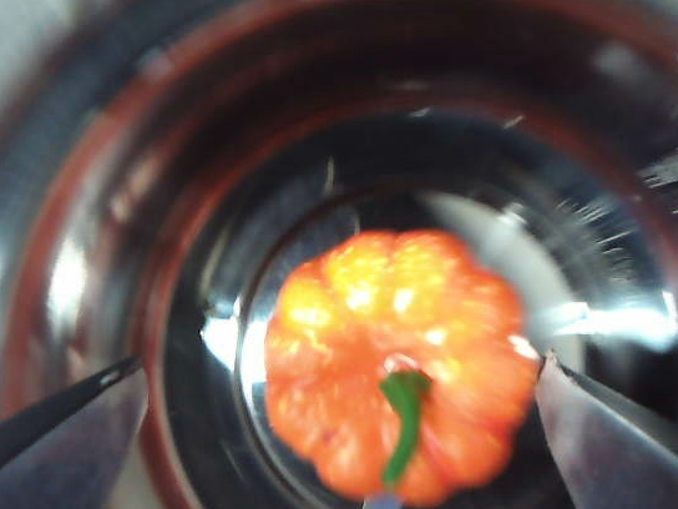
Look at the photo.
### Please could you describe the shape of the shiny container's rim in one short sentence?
The rim is round.

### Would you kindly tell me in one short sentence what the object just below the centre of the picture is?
It looks like a small toy pumpkin.

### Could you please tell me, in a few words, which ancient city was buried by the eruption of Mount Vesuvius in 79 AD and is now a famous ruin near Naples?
Pompeii, in Roman Italy.

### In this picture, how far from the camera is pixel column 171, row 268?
8.2 inches

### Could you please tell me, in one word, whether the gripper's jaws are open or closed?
Open.

